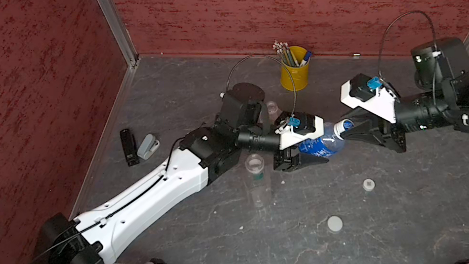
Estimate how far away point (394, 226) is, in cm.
86.7
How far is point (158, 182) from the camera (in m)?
0.492
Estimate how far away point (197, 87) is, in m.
1.151
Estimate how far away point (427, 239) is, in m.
0.849
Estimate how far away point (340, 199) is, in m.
0.912
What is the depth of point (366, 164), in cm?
97.7
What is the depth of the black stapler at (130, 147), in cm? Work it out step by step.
Physical span ≈ 11.2 cm
Edges: (125, 128), (134, 166)
Span in pixels = √((134 - 125)² + (166 - 128)²) = 39 px
Focal length ≈ 350 px
Distance from the camera = focal length × physical span / span in pixels = 350 × 11.2 / 39 = 100.5 cm
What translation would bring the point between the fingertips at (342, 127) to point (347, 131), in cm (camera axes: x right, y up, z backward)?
0.4, -0.4, 2.9
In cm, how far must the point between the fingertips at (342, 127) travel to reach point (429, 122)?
15.1
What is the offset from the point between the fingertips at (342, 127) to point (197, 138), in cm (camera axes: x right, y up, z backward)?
-24.7, -1.3, 5.1
